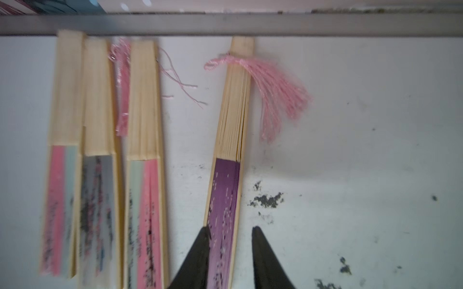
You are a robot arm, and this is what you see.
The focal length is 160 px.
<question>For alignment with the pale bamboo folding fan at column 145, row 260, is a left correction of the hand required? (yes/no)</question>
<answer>yes</answer>
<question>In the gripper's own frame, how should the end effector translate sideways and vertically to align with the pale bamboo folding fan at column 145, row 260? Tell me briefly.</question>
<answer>Go 70 millimetres left and 51 millimetres down.</answer>
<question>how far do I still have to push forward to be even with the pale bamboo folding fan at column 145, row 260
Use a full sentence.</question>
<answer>For the fingertips to be even with the pale bamboo folding fan at column 145, row 260, the arm must advance 15 millimetres.</answer>
